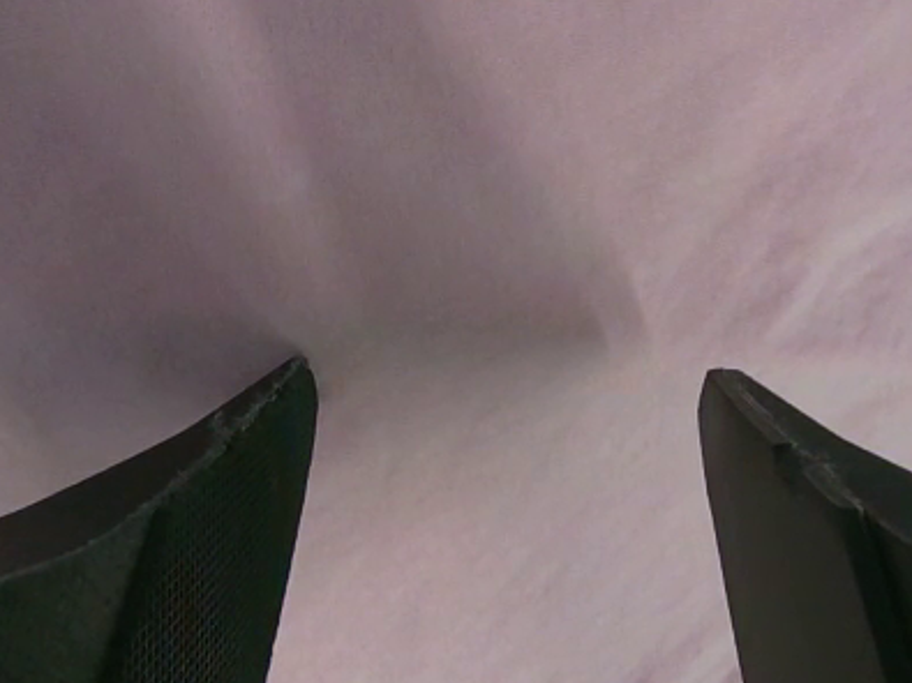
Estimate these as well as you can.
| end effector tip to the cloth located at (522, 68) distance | 5.1 centimetres |
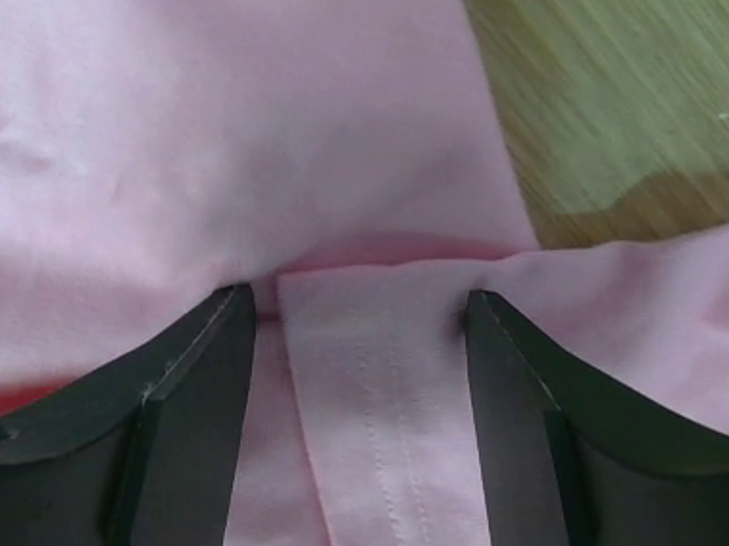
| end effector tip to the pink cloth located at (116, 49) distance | 6.5 centimetres |
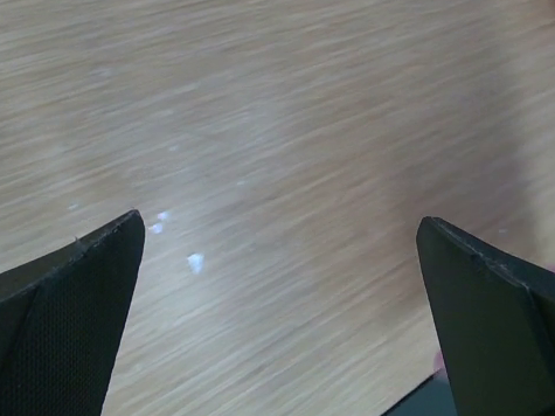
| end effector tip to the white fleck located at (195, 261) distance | 22.6 centimetres |
